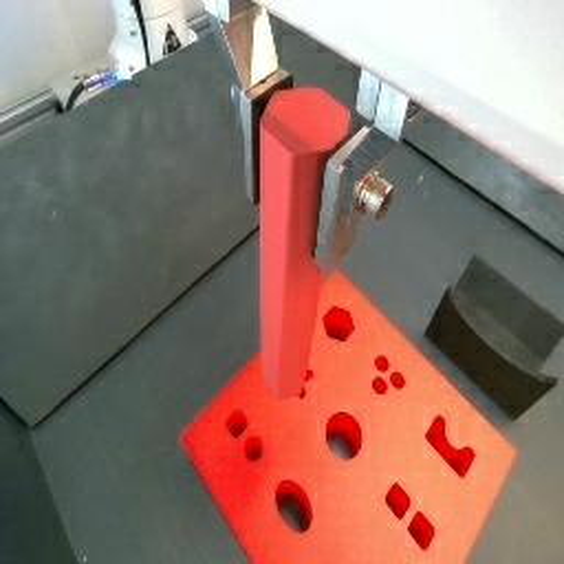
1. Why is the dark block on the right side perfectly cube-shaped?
It isn't a cube; the dark block has a curved, scooped-out side.
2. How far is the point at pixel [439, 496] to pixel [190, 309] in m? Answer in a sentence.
They're about 0.322 m apart.
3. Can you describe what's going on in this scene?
A gripper is holding a long red peg with flat sides upright over a red board that has holes of various shapes cut into it. The board rests on a dark grey surface, with a dark block with a curved side lying to the right. Part of a white machine is visible in the background at the top left.
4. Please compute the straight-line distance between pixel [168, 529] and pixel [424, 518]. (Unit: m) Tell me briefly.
About 0.241 m apart.
